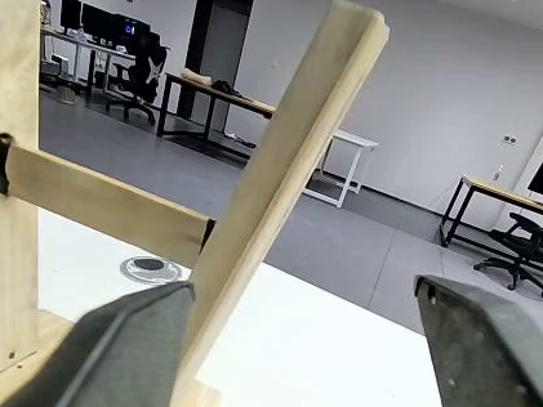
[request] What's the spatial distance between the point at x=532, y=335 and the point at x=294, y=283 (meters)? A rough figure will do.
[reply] 0.40 m.
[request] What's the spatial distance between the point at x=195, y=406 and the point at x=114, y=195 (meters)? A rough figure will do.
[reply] 0.15 m.
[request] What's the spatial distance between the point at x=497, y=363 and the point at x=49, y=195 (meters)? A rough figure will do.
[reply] 0.19 m.
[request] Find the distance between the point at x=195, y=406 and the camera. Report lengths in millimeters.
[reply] 243 mm.
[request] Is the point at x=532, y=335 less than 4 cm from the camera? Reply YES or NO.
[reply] NO.
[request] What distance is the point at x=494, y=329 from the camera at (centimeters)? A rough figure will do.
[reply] 6 cm.
